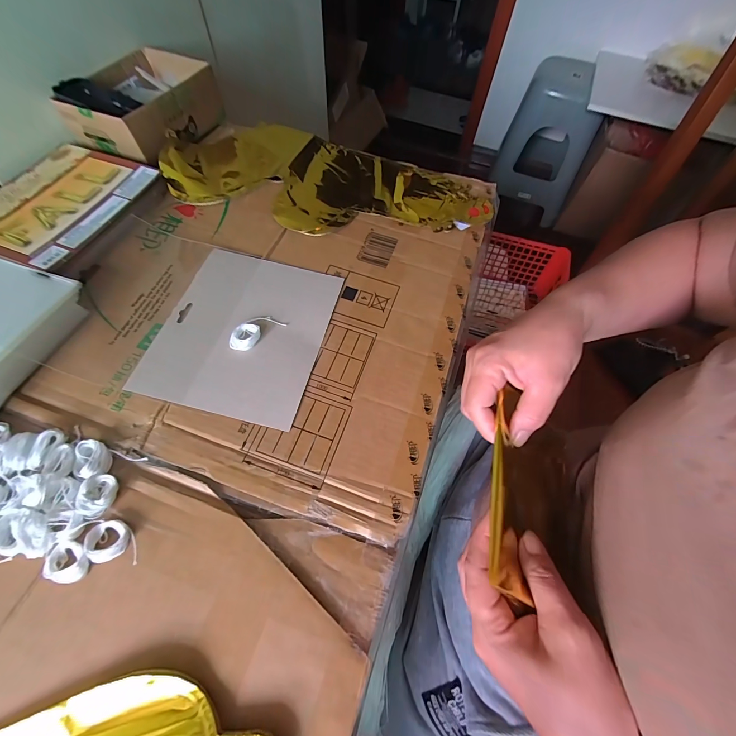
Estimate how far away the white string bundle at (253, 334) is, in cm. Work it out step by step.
Endpoints: (230, 348), (276, 319)
Physical size: about 5.7 cm
Size in the image = sqrt((276 - 230)^2 + (348 - 319)^2) = 54 px
Focal length: about 330 px
Distance = focal length * physical size / size in the image = 330 * 5.7 / 54 = 34.8 cm
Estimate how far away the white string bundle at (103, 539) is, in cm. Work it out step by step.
Endpoints: (85, 556), (129, 527)
Physical size: about 4.1 cm
Size in the image = sqrt((129 - 85)^2 + (556 - 527)^2) = 53 px
Distance = focal length * physical size / size in the image = 330 * 4.1 / 53 = 25.5 cm
